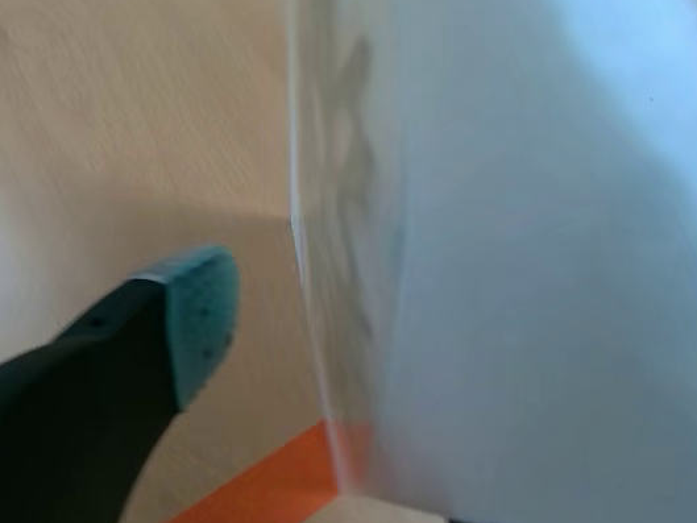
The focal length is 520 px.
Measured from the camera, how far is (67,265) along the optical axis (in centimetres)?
17.7

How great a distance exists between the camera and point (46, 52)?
217 mm

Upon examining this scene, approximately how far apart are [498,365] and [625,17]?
15.4 centimetres

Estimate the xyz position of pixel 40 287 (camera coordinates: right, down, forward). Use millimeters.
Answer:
(-105, 9, 173)

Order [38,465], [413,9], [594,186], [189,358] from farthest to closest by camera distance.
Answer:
[413,9] → [594,186] → [189,358] → [38,465]

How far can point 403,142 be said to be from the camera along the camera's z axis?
17.4 cm

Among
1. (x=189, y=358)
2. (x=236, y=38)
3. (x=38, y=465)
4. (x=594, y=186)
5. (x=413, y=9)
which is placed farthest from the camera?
(x=236, y=38)

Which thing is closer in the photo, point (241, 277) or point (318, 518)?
point (318, 518)

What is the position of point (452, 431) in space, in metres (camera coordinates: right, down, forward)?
(0.027, 0.045, 0.136)

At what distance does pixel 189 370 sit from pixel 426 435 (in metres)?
0.069

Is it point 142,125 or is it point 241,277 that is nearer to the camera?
point 241,277

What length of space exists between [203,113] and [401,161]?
0.292ft

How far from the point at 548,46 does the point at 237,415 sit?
0.172 metres

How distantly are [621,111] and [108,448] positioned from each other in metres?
0.186

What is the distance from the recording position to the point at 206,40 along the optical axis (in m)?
0.226

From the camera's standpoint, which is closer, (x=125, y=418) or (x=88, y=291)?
(x=125, y=418)

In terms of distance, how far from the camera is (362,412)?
0.139 meters

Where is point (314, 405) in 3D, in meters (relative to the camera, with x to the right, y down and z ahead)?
(-0.011, 0.045, 0.163)

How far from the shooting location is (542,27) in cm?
19.7

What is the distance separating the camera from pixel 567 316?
148 millimetres

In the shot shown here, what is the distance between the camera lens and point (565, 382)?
0.459ft

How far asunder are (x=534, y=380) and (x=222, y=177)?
130mm

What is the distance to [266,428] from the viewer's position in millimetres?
159
